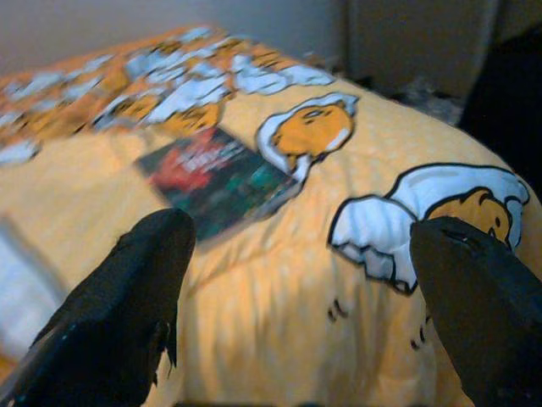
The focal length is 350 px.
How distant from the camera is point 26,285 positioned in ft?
0.933

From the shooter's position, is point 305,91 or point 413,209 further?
point 305,91

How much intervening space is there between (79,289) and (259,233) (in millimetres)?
288

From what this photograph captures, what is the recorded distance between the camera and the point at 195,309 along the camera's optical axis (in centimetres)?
30.0

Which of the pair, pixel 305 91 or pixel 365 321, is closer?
pixel 365 321

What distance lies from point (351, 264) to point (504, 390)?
0.263 metres

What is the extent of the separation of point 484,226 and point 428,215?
77 mm

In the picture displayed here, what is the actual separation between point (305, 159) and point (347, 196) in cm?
8.2

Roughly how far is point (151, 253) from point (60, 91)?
1.046 m

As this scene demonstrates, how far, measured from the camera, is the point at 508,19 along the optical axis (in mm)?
915

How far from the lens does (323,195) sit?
1.226 ft

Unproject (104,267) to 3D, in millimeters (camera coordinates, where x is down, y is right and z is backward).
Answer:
(12, -33, -68)

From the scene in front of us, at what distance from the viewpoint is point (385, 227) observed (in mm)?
343

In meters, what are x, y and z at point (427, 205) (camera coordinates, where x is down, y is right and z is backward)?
(0.000, 0.160, -0.359)

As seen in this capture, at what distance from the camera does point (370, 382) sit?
37.7 cm

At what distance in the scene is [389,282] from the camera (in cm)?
33.8

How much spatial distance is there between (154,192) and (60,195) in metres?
0.104

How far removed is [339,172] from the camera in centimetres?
39.6

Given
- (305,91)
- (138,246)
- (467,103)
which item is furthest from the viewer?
(467,103)

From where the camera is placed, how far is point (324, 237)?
33.8cm

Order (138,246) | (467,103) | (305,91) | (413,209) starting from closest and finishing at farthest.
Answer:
1. (138,246)
2. (413,209)
3. (305,91)
4. (467,103)

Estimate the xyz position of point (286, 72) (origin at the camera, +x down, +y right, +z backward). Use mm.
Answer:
(-263, 27, -682)

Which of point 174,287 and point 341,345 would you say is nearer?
point 174,287
